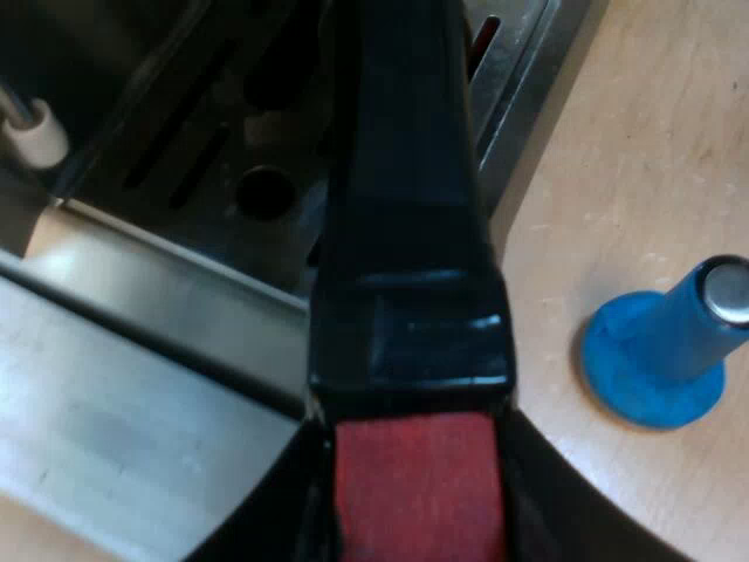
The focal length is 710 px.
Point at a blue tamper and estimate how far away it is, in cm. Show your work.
Pixel: (667, 351)
Edges: (654, 291), (705, 413)
Size in pixels = sqrt((705 - 654)^2 + (413 - 291)^2) = 132 px
Real size: about 4.6 cm
Distance from the camera = focal length * real size / size in pixels = 710 * 4.6 / 132 = 24.7 cm
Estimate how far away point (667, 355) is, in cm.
22.8
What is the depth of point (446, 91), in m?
0.108
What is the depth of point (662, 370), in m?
0.236
